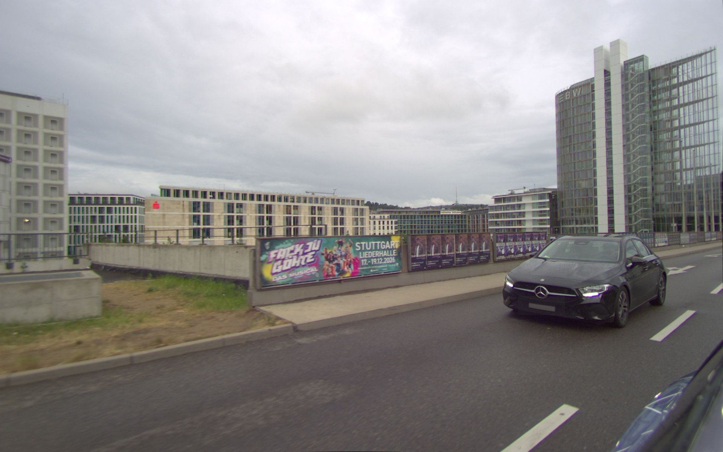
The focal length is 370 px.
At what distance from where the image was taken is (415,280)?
30.4 ft

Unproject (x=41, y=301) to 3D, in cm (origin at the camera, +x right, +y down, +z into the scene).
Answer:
(-520, 127, 616)

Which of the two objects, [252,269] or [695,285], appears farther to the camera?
[695,285]

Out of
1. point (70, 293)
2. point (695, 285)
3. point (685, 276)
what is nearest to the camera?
point (70, 293)

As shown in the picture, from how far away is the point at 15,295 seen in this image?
5.99 m

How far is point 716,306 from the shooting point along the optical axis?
23.6 feet

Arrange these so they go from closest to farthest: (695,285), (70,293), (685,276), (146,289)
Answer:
(70,293) < (146,289) < (695,285) < (685,276)

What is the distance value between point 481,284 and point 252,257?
536 centimetres

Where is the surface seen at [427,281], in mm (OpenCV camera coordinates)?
(1720, 1420, 9133)

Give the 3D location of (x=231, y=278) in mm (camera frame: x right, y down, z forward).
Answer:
(-2981, 1308, 8857)

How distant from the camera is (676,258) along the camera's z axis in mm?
18154

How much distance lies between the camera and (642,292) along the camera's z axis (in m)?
6.32

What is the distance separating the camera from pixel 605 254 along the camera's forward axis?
7.37m

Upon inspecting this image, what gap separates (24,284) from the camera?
605 centimetres

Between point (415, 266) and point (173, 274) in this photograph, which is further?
point (173, 274)

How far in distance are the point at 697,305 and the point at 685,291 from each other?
2.05 metres

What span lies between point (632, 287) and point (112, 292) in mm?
10644

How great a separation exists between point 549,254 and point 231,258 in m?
7.52

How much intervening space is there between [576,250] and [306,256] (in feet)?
18.2

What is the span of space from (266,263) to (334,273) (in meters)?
1.50

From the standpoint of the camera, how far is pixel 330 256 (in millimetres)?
7565

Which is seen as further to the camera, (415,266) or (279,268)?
(415,266)

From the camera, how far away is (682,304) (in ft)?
24.1
